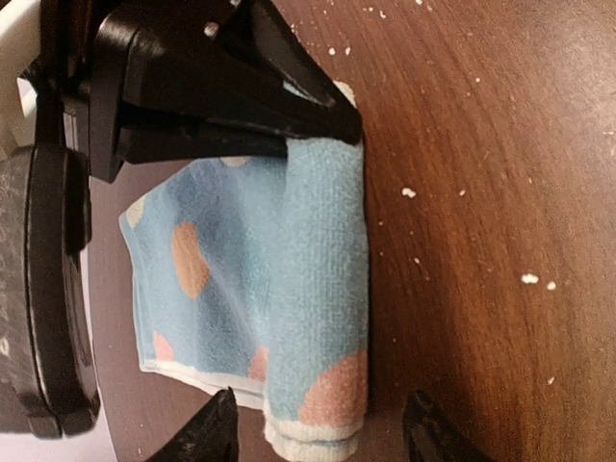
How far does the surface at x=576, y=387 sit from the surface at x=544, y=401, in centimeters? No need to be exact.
About 1 cm.
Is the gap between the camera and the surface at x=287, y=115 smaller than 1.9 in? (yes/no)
No.
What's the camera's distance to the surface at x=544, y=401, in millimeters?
About 73 mm.
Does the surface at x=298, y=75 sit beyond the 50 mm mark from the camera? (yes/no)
Yes.
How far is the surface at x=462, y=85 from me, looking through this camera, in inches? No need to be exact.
About 4 in.
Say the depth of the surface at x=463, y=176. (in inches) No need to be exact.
About 4 in.
